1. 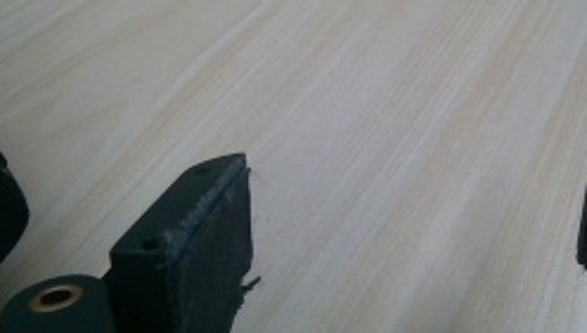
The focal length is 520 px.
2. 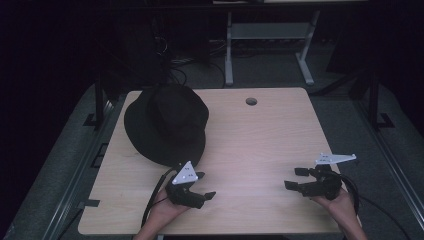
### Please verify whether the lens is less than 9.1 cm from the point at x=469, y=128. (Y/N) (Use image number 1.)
N

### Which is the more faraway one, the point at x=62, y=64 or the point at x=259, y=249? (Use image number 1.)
The more distant is the point at x=62, y=64.

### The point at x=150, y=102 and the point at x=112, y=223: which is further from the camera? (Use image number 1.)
The point at x=150, y=102, by depth.

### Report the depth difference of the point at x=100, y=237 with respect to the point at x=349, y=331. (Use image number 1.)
The point at x=100, y=237 sits 2.3 cm further back.

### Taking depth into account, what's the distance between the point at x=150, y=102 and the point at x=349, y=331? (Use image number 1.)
Roughly 10.6 cm.

